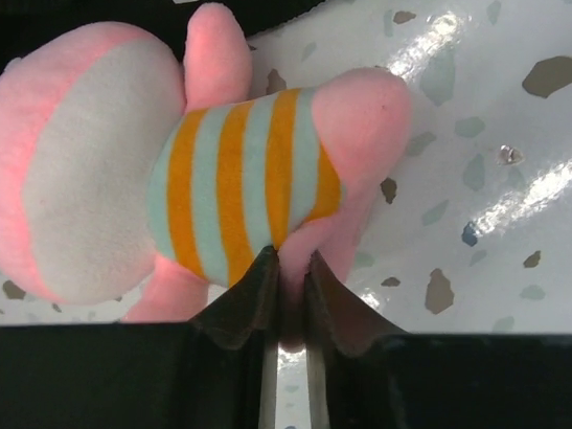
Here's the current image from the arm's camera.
1. What distance is the spot at pixel 486,264 from the camera at?
7.2 in
2. Given the spot at pixel 373,58 and the spot at pixel 409,394, return the one farther from the camera.
the spot at pixel 373,58
3. Which of the spot at pixel 268,51 and the spot at pixel 219,24 is the camera farther from?
the spot at pixel 268,51
4. Give me the range from the camera to the spot at pixel 540,240.
6.8 in
